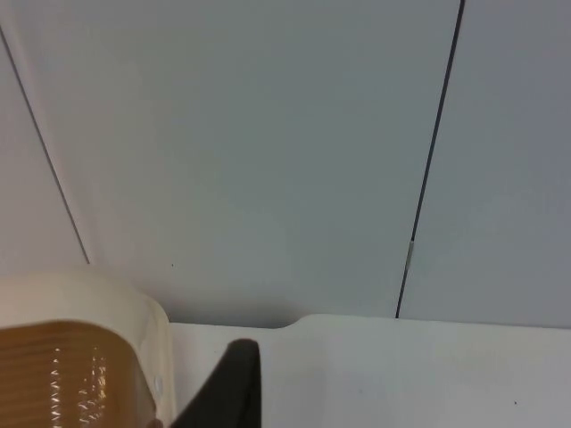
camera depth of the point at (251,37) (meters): 0.46
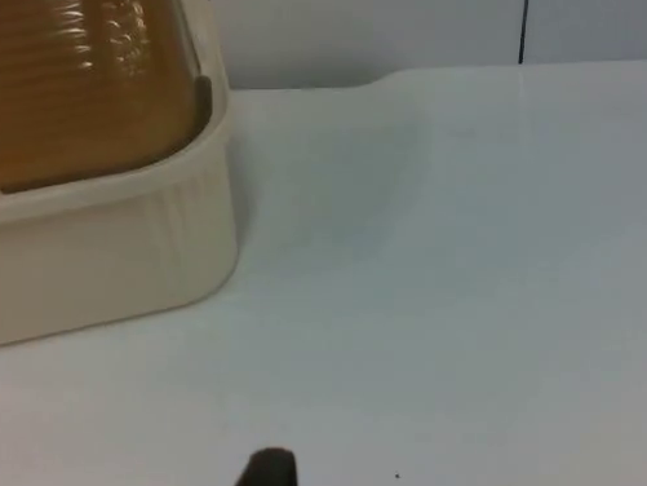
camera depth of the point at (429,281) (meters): 0.56
